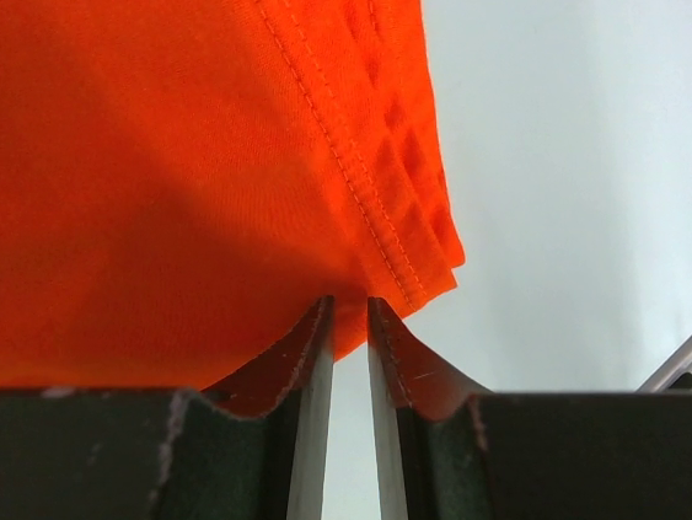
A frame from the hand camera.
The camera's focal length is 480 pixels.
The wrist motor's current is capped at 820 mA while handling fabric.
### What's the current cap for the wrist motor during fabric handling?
820 mA

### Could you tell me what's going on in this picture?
A gripper with two dark fingers is poised over the stitched corner of a bright orange-red piece of fabric lying on a pale surface.

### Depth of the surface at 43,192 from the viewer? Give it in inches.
4.0 inches

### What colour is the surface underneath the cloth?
White, or very pale grey

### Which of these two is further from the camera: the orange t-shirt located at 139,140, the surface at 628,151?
the surface at 628,151

